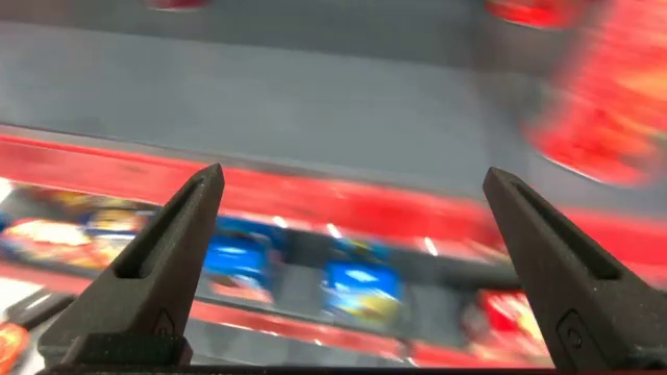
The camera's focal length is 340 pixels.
> Depth to the surface at 250,132, please. Tell me briefly.
Somewhere near 28.7 cm.
> Is the distance from the camera to the surface at 203,29 smaller than the distance from the camera to the surface at 490,244?
No.
> Hey, which is nearer the camera, the surface at 139,253 or the surface at 396,201? Tell me briefly.
Looks like the surface at 139,253.
> Please report the distance between the lens and the surface at 493,64. Tell me briefly.
I'd say 35.6 cm.
> Depth reading at the surface at 541,43? Tell me briefly.
Depth: 37.1 cm.
> I'm wondering how far the surface at 490,244 is from the surface at 250,132. Tell me briefly.
20.7 cm
